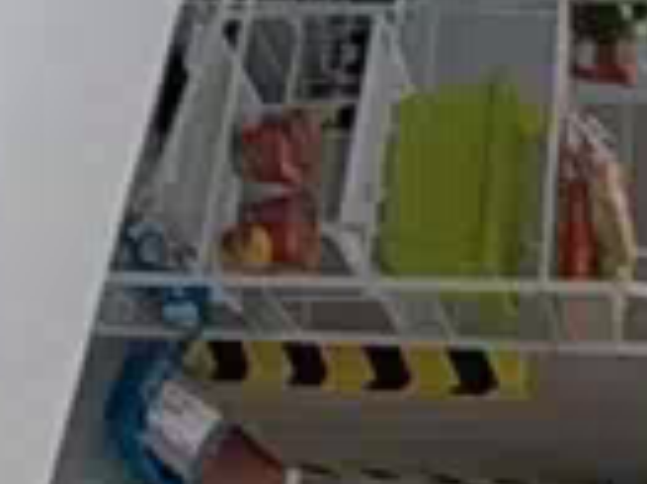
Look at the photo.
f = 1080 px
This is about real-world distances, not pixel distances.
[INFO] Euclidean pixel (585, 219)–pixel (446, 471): 146 centimetres
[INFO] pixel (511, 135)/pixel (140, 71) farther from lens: Pixel (511, 135)
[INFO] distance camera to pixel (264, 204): 185 centimetres
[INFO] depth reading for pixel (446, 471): 291 centimetres
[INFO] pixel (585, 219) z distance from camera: 161 centimetres
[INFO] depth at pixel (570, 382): 227 centimetres
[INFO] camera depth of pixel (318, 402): 262 centimetres
